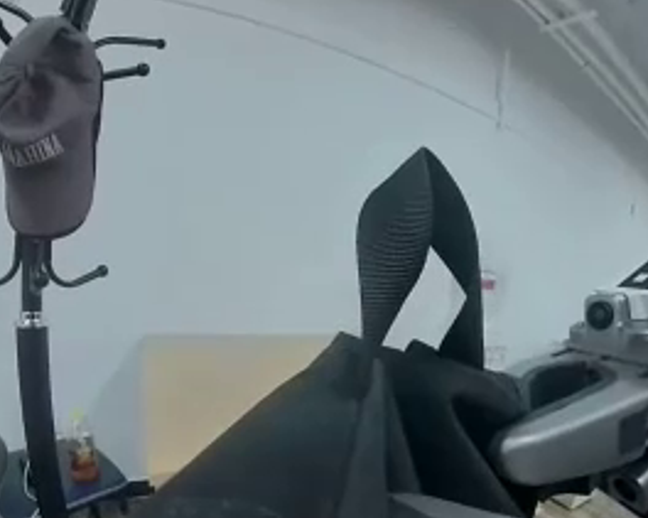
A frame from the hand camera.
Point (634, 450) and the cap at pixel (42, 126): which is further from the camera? The cap at pixel (42, 126) is deeper.
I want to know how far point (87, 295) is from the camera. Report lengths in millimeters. Point (87, 295) sits about 1285 millimeters away.
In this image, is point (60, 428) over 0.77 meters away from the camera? yes
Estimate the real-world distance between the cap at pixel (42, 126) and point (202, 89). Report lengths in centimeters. Around 124 centimeters.
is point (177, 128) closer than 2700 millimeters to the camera yes
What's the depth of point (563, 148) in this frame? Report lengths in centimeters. Point (563, 148) sits about 256 centimeters away.
